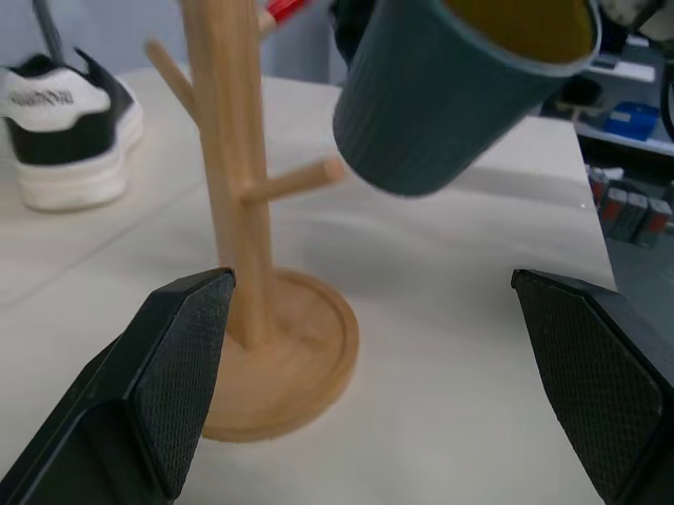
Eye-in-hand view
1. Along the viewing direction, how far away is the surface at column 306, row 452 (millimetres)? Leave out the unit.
207
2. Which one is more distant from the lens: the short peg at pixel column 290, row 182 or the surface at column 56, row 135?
surface at column 56, row 135
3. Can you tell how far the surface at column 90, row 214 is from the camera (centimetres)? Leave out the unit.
38.1
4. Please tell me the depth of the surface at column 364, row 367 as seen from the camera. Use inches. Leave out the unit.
9.9
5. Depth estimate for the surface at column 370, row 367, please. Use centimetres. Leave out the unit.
25.2
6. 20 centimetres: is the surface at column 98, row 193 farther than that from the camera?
Yes.
